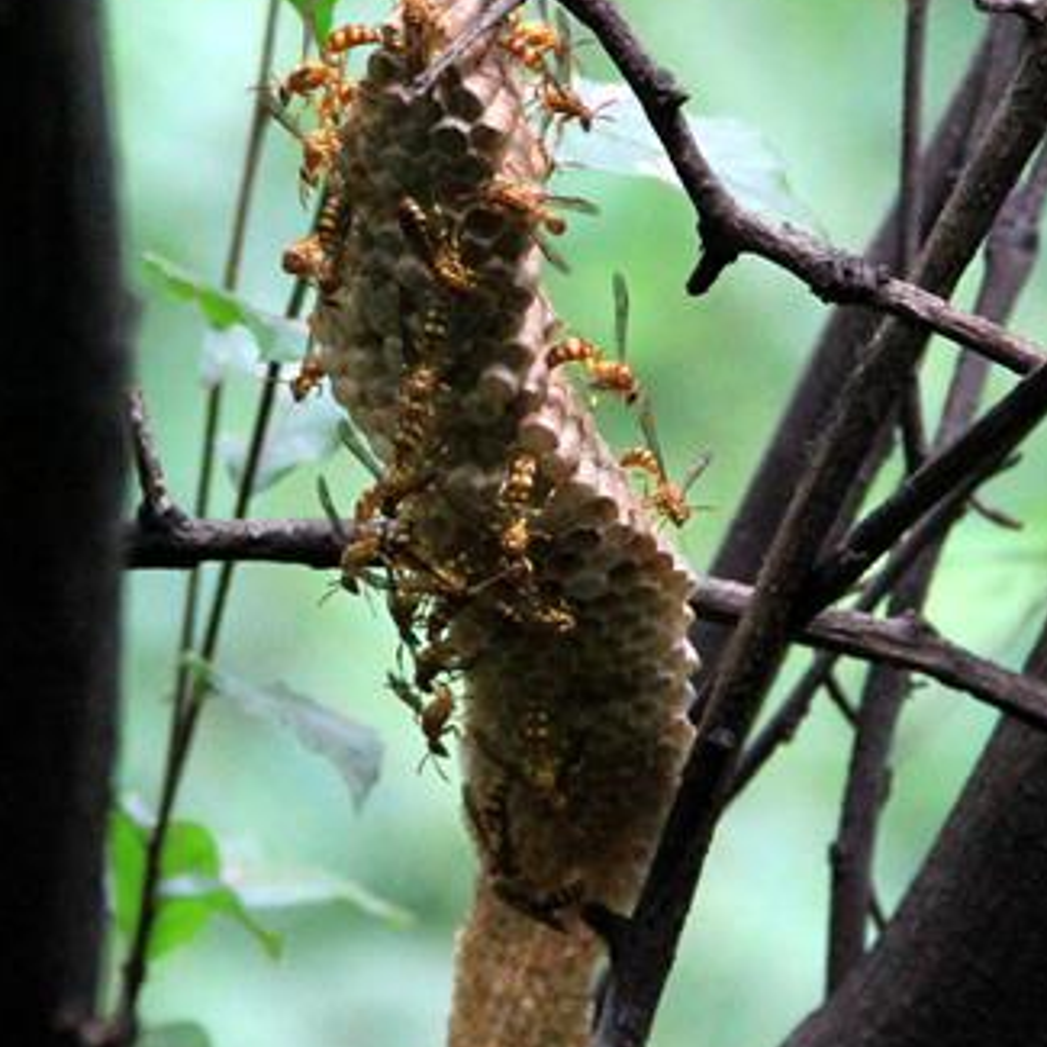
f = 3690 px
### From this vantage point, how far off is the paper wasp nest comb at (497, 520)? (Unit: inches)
27.0 inches

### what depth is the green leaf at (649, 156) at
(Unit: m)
0.765 metres

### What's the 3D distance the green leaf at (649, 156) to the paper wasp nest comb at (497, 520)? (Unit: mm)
115 millimetres

